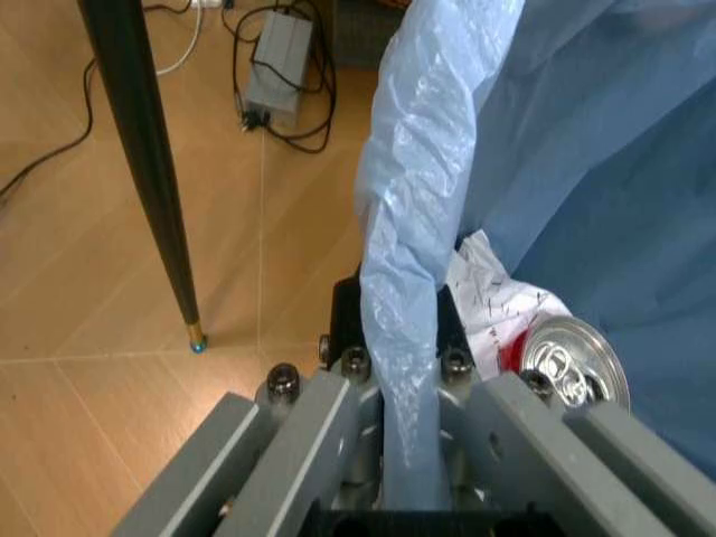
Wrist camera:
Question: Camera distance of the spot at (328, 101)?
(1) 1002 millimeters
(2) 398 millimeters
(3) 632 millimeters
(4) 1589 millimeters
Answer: (1) 1002 millimeters

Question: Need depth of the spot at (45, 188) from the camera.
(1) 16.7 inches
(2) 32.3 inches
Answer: (2) 32.3 inches

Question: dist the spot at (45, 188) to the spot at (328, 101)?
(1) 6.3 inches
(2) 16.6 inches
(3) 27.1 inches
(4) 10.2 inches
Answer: (3) 27.1 inches

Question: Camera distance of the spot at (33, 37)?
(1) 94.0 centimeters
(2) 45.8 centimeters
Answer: (1) 94.0 centimeters

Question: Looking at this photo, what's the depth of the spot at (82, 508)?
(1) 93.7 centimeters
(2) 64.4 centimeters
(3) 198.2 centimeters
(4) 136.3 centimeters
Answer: (2) 64.4 centimeters

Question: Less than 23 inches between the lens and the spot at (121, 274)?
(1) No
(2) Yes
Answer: (1) No

